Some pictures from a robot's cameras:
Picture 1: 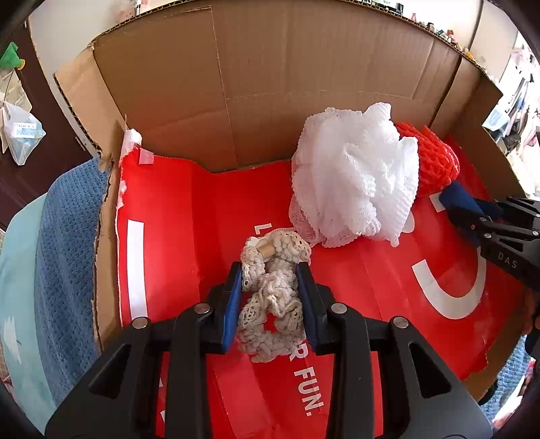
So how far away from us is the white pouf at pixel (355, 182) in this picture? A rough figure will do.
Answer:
4 inches.
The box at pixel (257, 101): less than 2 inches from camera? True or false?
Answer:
False.
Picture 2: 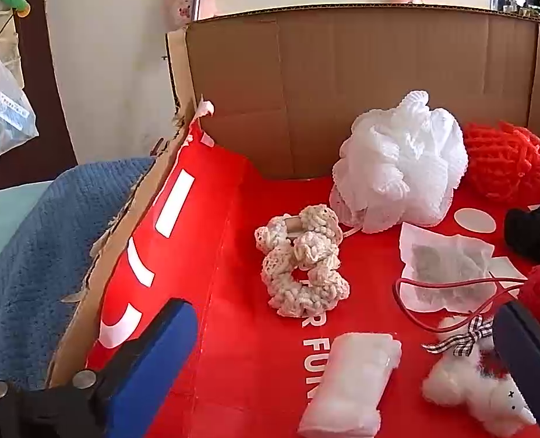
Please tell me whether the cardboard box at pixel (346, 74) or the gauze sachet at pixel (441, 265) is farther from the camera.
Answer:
The cardboard box.
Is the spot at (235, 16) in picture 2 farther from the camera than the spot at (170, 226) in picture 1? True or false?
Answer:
True.
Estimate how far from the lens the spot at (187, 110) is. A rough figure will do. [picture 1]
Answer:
4 inches.
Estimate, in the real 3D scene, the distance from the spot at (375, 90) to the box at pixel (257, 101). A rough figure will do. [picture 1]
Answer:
4 inches.
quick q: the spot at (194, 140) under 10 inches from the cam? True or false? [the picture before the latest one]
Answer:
True.
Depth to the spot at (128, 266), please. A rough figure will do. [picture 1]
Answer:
3 inches.
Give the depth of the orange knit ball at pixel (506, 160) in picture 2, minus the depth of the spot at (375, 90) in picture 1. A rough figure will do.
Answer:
3 inches.
